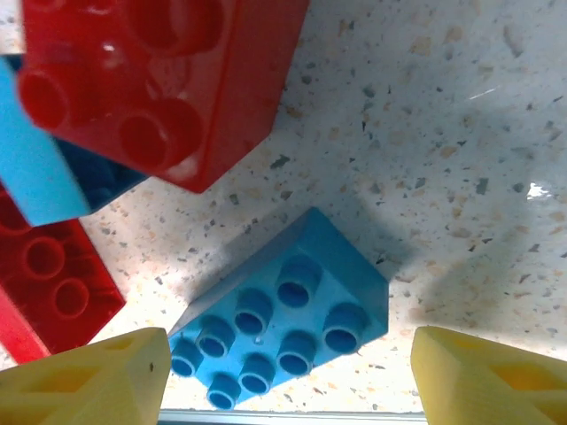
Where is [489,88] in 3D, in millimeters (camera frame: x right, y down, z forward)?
(42, -26, 70)

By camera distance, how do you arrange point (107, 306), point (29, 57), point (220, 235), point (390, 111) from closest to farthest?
point (29, 57) < point (390, 111) < point (220, 235) < point (107, 306)

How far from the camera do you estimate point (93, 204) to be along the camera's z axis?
7.5 centimetres

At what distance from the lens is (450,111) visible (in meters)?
0.074

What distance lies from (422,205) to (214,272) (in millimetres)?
67

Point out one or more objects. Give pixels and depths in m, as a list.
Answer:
- large red brick (151, 80): 0.050 m
- blue six-stud brick (283, 324): 0.090 m

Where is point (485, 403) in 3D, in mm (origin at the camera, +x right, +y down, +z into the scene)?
(36, 33, 61)

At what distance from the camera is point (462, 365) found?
0.227 ft

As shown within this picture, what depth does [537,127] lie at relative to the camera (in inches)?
2.81

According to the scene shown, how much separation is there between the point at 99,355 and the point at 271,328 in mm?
41

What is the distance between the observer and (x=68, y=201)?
0.241 feet

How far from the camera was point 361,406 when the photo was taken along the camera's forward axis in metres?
0.125

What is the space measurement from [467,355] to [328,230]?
0.041 m

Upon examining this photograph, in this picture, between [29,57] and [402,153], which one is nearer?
[29,57]

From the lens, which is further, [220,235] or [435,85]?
[220,235]

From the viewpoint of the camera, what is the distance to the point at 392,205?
3.44 inches

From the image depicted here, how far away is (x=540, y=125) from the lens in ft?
0.233

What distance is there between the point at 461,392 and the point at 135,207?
0.328ft
